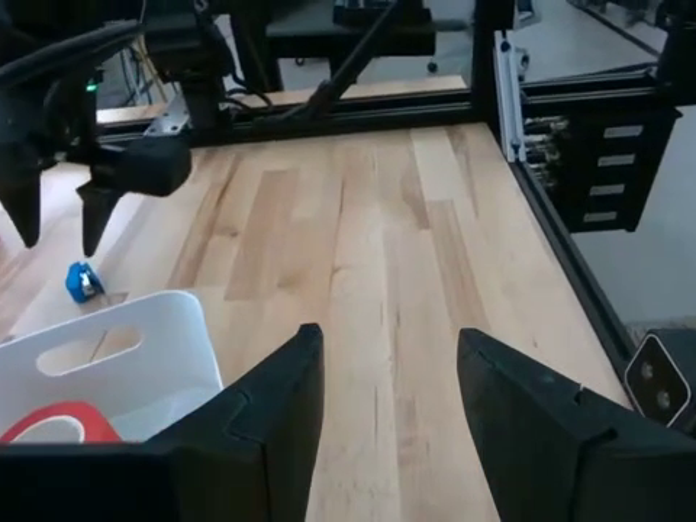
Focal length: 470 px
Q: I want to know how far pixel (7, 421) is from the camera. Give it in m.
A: Approx. 0.267 m.
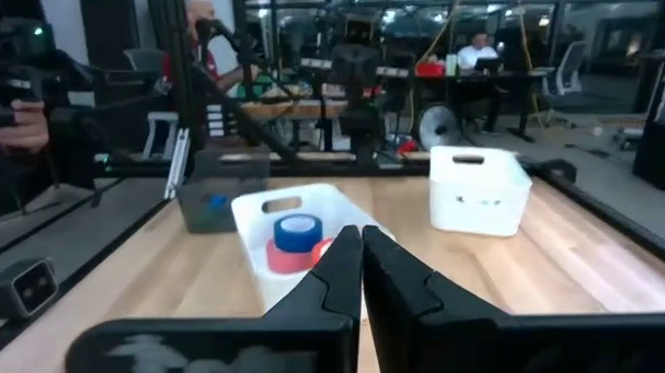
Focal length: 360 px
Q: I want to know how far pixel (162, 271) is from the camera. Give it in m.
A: Approx. 0.446 m.
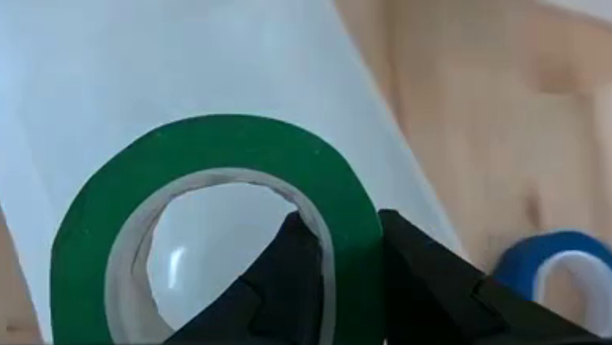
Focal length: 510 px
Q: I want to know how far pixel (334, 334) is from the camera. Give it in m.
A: Approx. 0.091 m.
